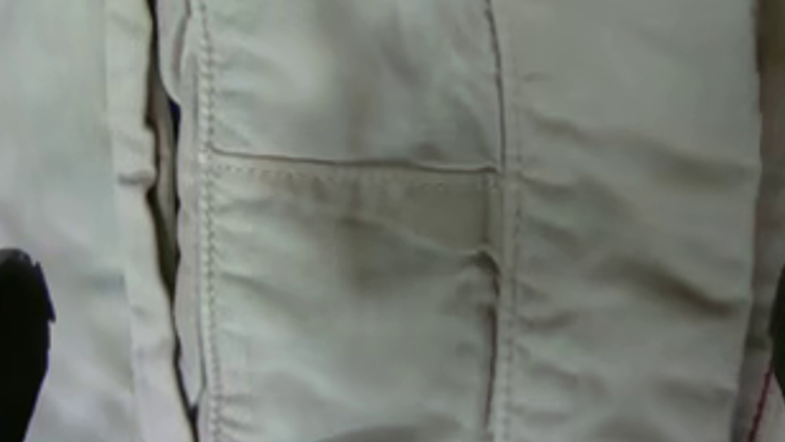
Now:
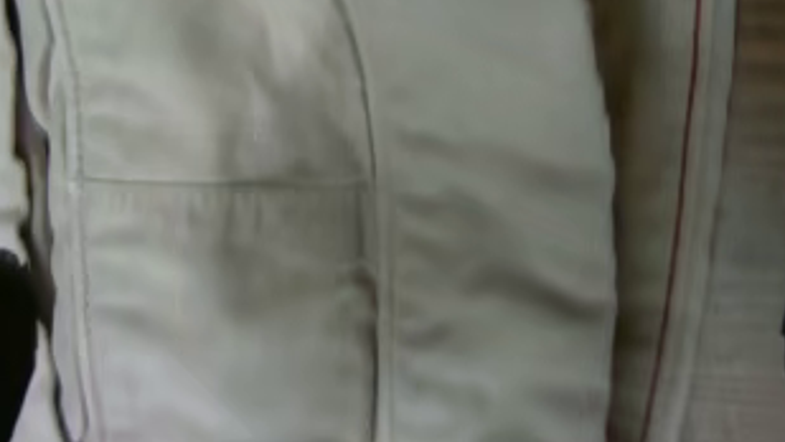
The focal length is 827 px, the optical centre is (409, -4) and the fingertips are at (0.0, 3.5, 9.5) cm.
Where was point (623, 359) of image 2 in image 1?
[748, 359]
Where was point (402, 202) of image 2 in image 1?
[532, 188]
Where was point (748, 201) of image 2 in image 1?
out of view
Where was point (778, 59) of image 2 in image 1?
out of view
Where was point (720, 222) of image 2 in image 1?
out of view
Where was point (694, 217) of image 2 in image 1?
out of view
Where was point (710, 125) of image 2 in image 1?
out of view
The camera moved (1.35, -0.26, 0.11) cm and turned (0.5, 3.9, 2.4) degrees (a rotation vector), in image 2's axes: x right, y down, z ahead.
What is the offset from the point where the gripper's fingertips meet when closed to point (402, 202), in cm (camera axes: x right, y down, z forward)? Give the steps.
Same point in image 1: (532, 188)
Lens distortion: small
Without the rotation = (532, 188) rotated by (-0.5, -3.9, -2.4) degrees = (483, 190)
Shift in x = 483 - 402 = 81 px
Pixels from centre = 483 - 409 = 74 px
Depth = (focal length * move right - pixels from centre * move ahead) / shift = (827 * 1.35 - 74 * 0.11) / 81 = (1116.45 - 8.14) / 81 = 1108.31 / 81 = 13.7 cm
Right of the camera = (x - centre x) * depth / focal length = (402 - 409) * 13.7 / 827 = -0.1 cm
Down from the camera = (y - centre y) * depth / focal length = (202 - (-4)) * 13.7 / 827 = 3.4 cm
Offset = (right, down, depth) - fingertips = (-0.1, 3.4, 13.7) - (0.0, 3.5, 9.5) = (-0.1, -0.1, 4.2) cm
Would the fingertips close on that exact spot? no
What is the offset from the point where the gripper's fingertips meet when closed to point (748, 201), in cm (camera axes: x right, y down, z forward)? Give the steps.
Same point in image 1: out of view, so can't triangulate
Depth: about 15.4 cm
Right of the camera = (x - centre x) * depth / focal length = (748 - 409) * 15.4 / 827 = 6.3 cm
Down from the camera = (y - centre y) * depth / focal length = (201 - (-4)) * 15.4 / 827 = 3.8 cm
Offset = (right, down, depth) - fingertips = (6.3, 3.8, 15.4) - (0.0, 3.5, 9.5) = (6.3, 0.3, 5.9) cm
Would the fingertips close on that exact spot? no
